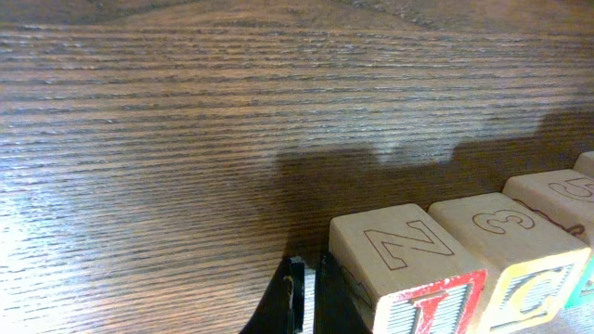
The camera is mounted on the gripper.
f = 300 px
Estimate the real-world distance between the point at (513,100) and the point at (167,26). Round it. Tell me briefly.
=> approx 10cm
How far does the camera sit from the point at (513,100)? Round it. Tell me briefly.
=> Approximately 9cm.
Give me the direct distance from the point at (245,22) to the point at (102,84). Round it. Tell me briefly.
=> Around 3cm.
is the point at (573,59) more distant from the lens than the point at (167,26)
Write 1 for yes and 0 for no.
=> 1
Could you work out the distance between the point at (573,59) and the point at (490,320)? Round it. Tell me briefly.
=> approx 8cm
